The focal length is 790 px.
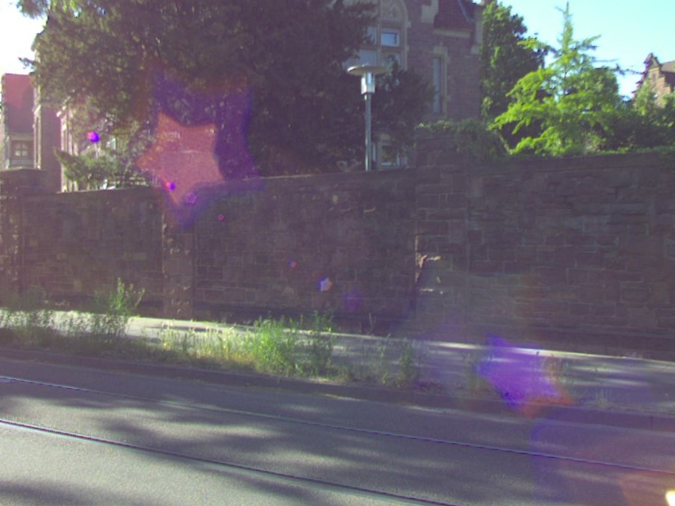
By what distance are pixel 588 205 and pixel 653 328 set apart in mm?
1535

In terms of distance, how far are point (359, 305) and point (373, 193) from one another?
155 cm

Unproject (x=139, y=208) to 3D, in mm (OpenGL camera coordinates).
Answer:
(-3548, 761, -13814)

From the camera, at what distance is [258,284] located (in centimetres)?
1242

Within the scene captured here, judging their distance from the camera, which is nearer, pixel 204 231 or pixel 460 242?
pixel 460 242

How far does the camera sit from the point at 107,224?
14.2m

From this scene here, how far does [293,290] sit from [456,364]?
3697mm

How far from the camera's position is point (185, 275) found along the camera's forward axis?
13125 mm

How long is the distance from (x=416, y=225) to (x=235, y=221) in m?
3.18

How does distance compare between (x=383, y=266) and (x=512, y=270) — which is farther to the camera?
(x=383, y=266)

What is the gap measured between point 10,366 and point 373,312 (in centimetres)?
496

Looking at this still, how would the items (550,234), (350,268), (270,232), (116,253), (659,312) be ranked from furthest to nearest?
(116,253) > (270,232) > (350,268) > (550,234) > (659,312)

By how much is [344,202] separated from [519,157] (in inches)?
97.6

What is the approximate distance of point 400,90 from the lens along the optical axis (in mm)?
19694

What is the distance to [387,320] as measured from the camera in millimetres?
11154

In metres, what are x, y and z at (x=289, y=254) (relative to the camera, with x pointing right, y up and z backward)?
(-0.75, -0.02, -12.07)

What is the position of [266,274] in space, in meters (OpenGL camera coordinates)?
(-1.12, -0.32, -12.29)

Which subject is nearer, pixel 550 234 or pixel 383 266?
pixel 550 234

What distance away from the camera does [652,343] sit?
934 cm

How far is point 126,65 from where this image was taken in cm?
2152

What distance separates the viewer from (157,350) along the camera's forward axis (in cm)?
956

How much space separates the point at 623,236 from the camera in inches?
377

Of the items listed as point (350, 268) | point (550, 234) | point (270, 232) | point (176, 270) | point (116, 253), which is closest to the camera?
point (550, 234)
